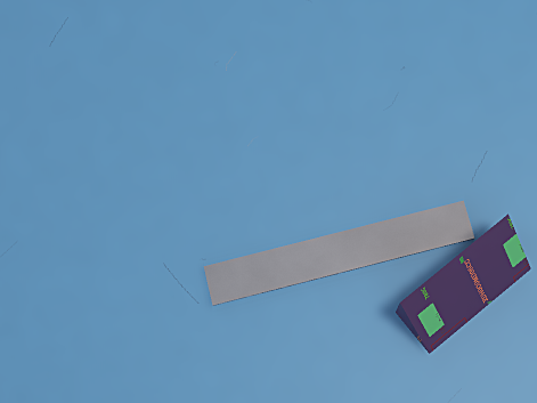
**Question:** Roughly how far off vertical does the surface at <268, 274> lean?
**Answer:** Roughly 90°

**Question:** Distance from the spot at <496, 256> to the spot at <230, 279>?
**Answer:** Roughly 0.21m

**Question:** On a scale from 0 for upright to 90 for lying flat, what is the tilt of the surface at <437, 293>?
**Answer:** Roughly 36°

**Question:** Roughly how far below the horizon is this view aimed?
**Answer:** Roughly 77°

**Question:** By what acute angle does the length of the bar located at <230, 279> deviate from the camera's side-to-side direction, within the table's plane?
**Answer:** Roughly 14°

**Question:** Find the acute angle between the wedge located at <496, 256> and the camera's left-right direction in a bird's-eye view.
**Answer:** Roughly 38°

